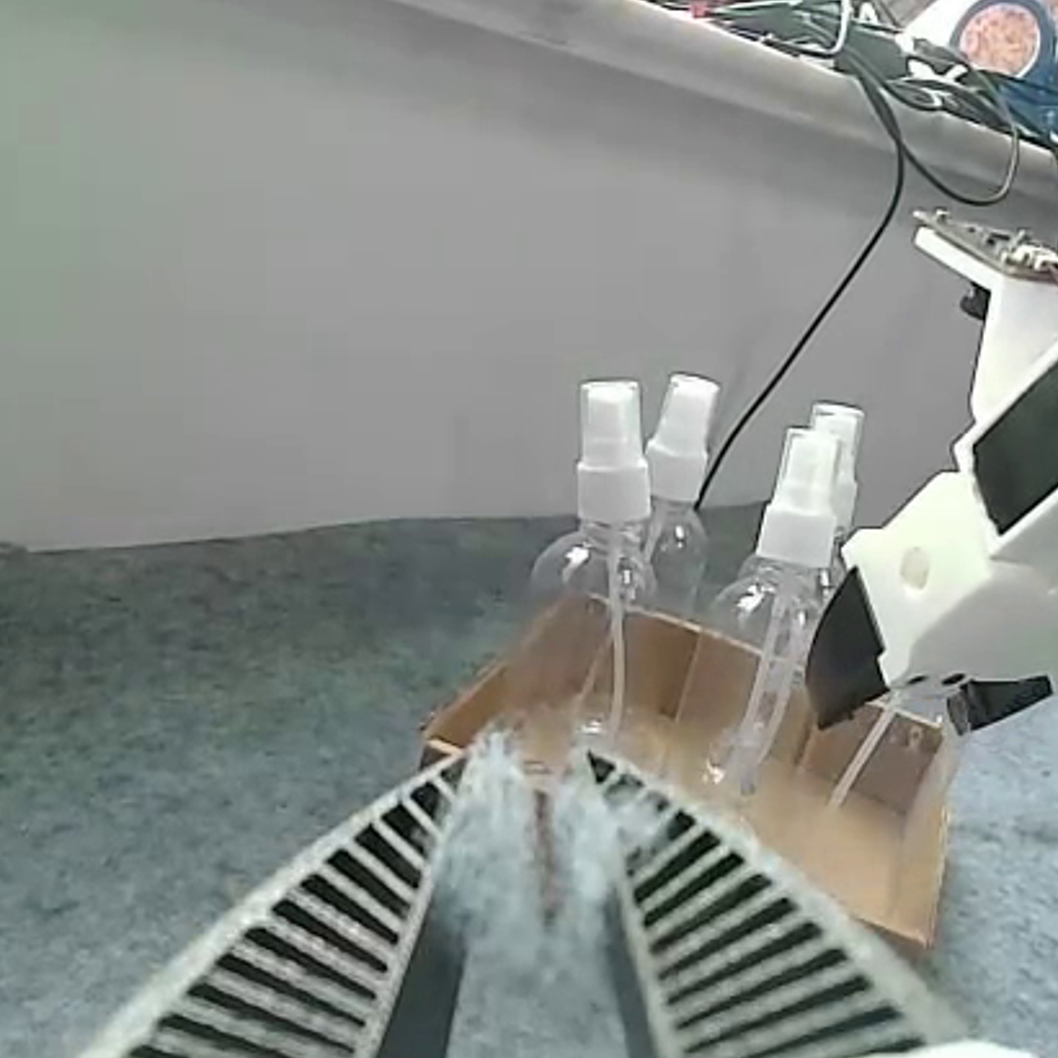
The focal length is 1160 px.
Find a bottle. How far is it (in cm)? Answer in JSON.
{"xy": [677, 455], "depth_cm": 39.7}
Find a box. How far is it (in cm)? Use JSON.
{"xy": [873, 850], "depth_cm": 42.2}
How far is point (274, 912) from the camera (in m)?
0.105
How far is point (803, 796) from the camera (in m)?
0.445
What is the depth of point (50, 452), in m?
0.466
